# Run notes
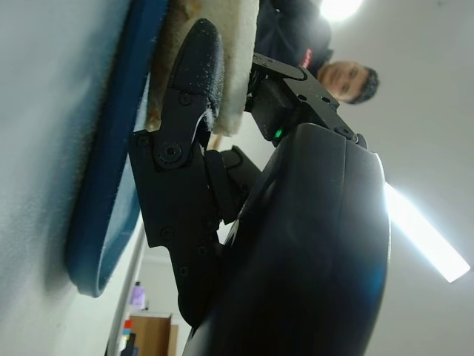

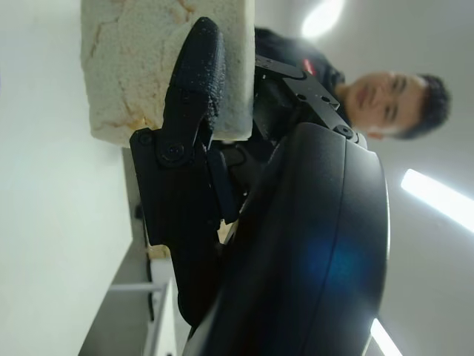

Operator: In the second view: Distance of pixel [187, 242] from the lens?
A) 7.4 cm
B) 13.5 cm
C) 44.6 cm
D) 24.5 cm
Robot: A
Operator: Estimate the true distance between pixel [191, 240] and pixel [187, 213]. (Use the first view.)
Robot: 0.9 cm.
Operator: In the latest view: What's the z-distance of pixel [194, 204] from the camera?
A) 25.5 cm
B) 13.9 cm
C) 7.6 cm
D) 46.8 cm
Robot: C
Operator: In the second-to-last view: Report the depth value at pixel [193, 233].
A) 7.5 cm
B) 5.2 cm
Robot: A
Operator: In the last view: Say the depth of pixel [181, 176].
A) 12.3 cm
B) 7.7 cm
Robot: B
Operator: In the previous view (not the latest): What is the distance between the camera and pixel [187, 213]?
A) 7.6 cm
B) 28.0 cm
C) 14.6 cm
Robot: A
